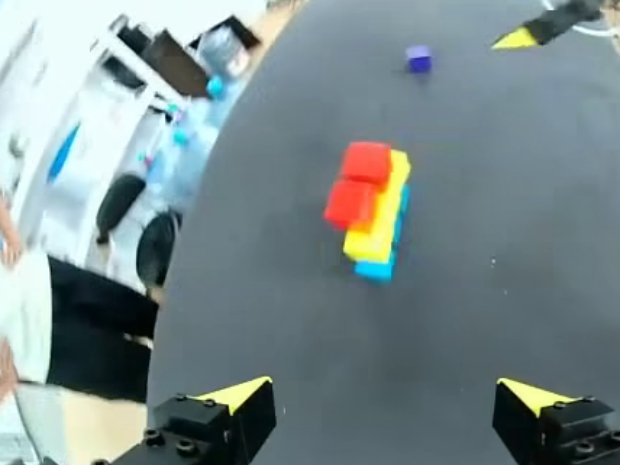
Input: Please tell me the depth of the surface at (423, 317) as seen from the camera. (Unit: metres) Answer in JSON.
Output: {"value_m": 0.28}
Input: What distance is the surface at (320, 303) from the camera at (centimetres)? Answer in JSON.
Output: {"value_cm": 33}
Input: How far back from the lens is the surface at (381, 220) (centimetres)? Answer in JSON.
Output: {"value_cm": 24}
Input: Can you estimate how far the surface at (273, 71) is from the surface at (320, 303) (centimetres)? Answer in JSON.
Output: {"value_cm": 45}
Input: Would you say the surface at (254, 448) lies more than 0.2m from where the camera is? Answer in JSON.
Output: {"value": false}
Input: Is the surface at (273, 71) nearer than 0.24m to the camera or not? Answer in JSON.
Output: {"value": false}
